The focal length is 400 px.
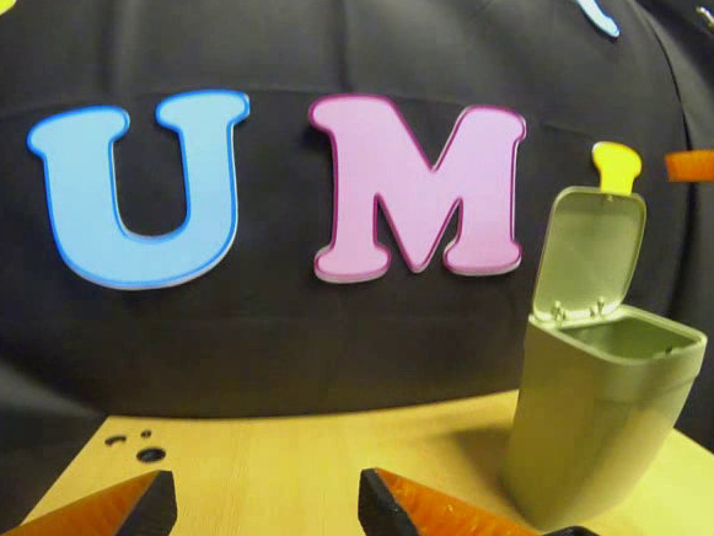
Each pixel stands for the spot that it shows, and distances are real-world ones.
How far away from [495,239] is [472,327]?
0.18 meters

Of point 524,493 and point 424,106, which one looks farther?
point 424,106

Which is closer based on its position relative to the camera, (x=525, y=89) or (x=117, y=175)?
(x=117, y=175)

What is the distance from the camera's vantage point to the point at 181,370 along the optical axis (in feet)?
1.86

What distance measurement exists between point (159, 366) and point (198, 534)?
0.31 meters

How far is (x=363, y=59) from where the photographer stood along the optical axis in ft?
1.70

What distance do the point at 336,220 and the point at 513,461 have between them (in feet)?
1.55

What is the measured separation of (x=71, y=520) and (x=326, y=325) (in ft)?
1.74

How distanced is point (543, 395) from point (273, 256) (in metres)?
0.42

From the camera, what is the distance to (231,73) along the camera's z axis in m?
0.47

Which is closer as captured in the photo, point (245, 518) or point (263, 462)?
point (245, 518)

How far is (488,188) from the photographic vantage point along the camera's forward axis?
598mm

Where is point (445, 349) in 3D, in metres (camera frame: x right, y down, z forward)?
(0.160, 0.157, 0.669)

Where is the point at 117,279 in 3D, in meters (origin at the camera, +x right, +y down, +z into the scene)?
(-0.330, 0.014, 0.473)

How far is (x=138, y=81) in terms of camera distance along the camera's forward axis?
43.6cm

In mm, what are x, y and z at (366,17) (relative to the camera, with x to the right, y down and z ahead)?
(46, -449, 511)

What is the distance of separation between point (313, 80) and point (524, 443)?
633 mm

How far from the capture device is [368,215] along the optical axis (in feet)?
1.84

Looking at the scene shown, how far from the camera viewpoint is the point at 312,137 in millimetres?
520

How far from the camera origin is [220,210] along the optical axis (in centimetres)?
50.2

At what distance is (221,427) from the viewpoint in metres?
0.62
